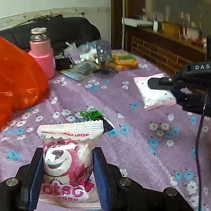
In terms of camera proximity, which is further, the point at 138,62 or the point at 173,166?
the point at 138,62

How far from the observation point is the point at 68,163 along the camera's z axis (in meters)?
0.095

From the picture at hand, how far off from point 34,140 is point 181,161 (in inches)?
12.38

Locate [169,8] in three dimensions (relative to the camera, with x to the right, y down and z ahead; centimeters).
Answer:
(66.8, -90.3, 122.8)

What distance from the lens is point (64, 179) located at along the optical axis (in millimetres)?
92

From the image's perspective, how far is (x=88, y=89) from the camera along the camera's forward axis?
0.479 meters

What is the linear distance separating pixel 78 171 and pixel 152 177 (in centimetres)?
21.6

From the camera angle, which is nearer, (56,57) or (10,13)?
(56,57)

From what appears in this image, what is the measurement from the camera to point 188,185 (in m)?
0.245

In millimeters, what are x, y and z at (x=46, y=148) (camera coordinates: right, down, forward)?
(-39, 30, 99)

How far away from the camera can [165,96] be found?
24.2 cm

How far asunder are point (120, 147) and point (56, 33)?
4.658 ft

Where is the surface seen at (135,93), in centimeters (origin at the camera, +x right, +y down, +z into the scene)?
(9.1, -3.6, 47.8)

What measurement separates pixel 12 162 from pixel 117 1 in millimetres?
1770

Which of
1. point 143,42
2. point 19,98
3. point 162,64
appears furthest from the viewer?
point 143,42

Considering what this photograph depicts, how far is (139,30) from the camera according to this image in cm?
130.0

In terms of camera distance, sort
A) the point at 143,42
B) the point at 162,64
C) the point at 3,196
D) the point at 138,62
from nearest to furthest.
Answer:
1. the point at 3,196
2. the point at 138,62
3. the point at 162,64
4. the point at 143,42

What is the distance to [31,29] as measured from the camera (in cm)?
128.9

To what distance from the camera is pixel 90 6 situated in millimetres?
1628

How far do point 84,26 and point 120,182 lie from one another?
5.524 ft

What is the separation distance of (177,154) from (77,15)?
1787 millimetres

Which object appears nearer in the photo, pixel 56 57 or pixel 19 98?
pixel 19 98

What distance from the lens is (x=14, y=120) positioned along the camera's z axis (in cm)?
34.4
